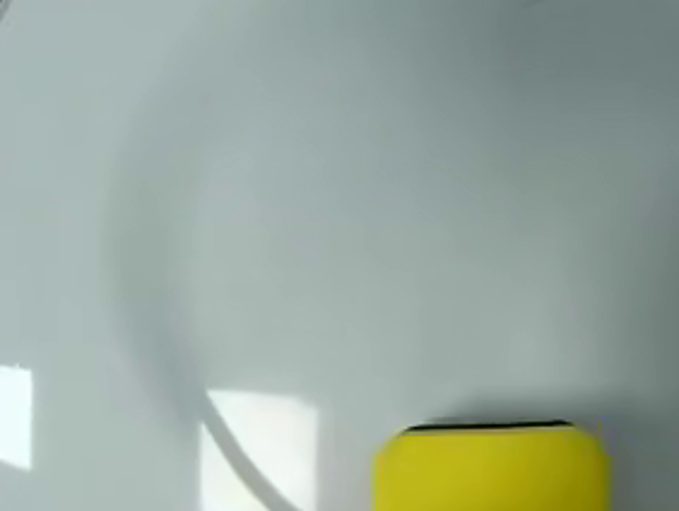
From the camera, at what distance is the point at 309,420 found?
0.137 metres

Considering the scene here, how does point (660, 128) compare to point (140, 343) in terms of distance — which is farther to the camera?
point (140, 343)

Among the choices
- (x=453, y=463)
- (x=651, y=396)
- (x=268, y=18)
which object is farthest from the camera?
(x=268, y=18)

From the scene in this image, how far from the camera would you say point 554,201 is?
134 millimetres

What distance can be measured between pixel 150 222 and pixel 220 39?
0.246 feet

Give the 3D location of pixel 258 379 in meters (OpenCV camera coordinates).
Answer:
(-0.024, 0.034, 0.144)

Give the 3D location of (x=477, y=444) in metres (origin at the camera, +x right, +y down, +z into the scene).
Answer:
(0.026, 0.036, 0.090)

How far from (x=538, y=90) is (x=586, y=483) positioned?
11.7 centimetres

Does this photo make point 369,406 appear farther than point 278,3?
No

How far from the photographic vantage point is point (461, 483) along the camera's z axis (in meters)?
0.089

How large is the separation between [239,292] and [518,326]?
0.082 m

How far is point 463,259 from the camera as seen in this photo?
0.136m

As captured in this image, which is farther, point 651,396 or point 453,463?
point 651,396

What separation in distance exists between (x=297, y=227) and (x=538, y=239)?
0.070 meters

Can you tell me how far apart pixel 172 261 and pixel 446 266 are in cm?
8.9

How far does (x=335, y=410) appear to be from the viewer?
135mm

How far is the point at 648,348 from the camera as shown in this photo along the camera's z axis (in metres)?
0.116

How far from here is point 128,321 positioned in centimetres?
16.3

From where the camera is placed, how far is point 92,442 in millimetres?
157

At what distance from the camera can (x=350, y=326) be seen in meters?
0.140

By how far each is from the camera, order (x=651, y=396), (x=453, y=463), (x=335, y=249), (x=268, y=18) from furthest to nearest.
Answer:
(x=268, y=18)
(x=335, y=249)
(x=651, y=396)
(x=453, y=463)

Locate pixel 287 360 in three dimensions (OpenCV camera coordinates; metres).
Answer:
(-0.015, 0.029, 0.143)

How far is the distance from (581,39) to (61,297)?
205 mm
